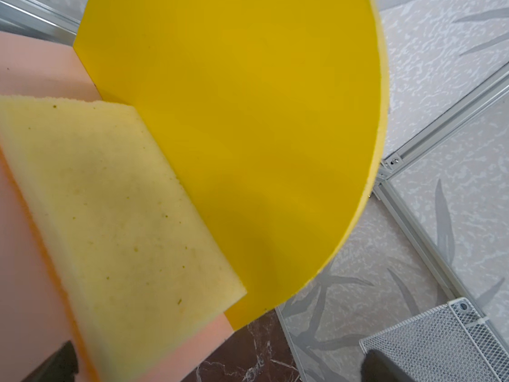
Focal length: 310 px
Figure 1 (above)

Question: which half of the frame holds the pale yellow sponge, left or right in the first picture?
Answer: left

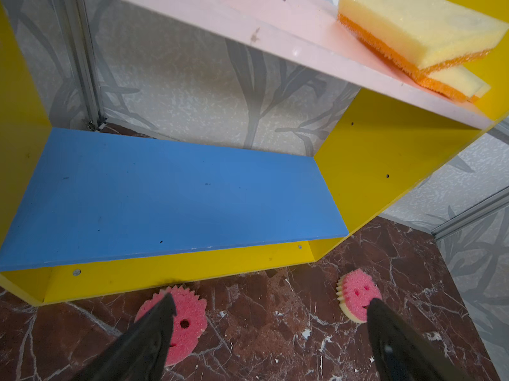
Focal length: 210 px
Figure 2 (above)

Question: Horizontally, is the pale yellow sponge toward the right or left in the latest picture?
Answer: right

